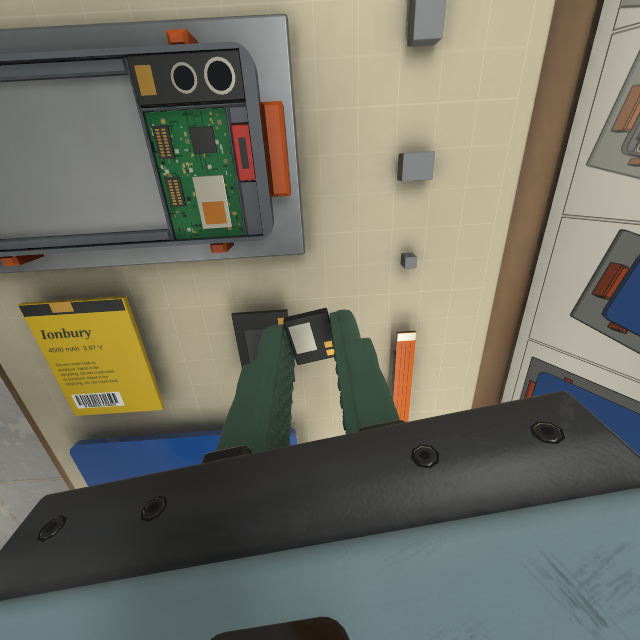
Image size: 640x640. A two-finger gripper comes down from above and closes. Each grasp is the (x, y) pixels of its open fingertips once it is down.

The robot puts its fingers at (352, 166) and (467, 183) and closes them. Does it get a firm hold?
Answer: Yes

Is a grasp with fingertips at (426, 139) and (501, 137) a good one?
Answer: No

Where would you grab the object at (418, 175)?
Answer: [[376, 167], [449, 165]]

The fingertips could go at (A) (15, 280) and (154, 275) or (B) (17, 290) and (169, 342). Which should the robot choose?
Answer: B

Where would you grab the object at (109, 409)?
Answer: [[40, 357], [170, 349]]

